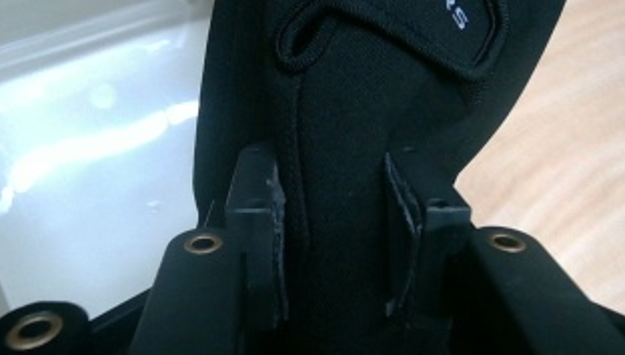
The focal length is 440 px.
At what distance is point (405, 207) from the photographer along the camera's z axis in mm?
86

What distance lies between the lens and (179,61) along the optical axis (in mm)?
276

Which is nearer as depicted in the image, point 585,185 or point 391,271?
point 391,271

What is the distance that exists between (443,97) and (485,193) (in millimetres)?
218

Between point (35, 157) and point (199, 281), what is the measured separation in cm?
22.7

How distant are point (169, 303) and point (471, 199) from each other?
27.3 cm

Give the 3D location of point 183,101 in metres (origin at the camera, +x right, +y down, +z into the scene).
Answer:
(-0.081, -0.048, 0.270)

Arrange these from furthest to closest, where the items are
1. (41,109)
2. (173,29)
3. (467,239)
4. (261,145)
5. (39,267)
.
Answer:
(173,29) → (41,109) → (39,267) → (261,145) → (467,239)

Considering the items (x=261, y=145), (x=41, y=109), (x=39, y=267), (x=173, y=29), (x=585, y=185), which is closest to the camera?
(x=261, y=145)

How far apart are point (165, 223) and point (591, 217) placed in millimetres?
297

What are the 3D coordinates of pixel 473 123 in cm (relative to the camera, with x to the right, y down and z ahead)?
(4.3, -1.5, 11.9)

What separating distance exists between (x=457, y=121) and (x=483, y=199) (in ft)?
0.681

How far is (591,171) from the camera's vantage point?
33.0 cm

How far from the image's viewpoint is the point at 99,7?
263mm

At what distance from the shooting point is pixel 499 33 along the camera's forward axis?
10.8cm

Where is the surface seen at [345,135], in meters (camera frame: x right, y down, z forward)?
(0.007, -0.009, 0.095)

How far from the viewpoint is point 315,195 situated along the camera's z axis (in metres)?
0.094

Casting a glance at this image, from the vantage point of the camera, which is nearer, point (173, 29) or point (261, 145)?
point (261, 145)

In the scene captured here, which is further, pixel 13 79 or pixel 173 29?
pixel 173 29

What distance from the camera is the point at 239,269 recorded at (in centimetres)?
6.9

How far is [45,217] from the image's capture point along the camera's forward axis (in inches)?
9.22

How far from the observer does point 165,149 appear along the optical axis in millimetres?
259

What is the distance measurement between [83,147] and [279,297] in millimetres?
209
